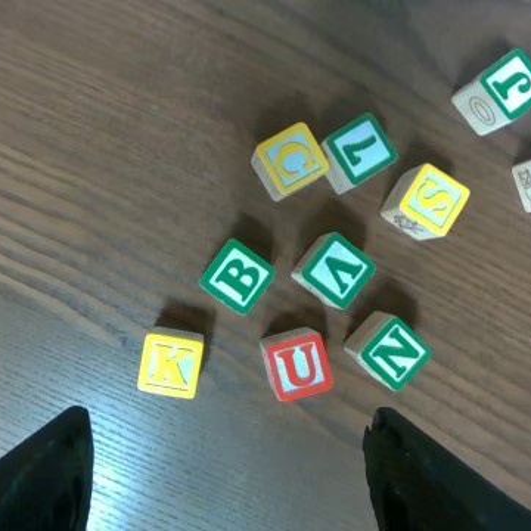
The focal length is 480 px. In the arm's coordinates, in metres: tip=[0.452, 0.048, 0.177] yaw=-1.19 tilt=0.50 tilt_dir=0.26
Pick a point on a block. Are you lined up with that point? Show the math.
Block: at (292, 348)
Where the gripper would land: (203, 342)
Error right in the image ≈ 0.045 m
Error up in the image ≈ -0.003 m
Image right, in the arm's axes = (cos(yaw), sin(yaw)) = (cos(-1.19), sin(-1.19)) = (0.372, -0.928)
Image up, in the arm's axes = (-sin(yaw), cos(yaw)) = (0.928, 0.372)
Move = error right · image right + error up · image up = 0.045 · (0.372, -0.928) + (-0.003) · (0.928, 0.372) = (0.014, -0.043) m
Target = tip + move = (0.452, 0.048) + (0.014, -0.043) = (0.466, 0.005) m
Length of the move = √(0.014² + (-0.043)²) = 0.045 m
Lined up (within 0.02 m)? 0.045 ≥ 0.02, so no
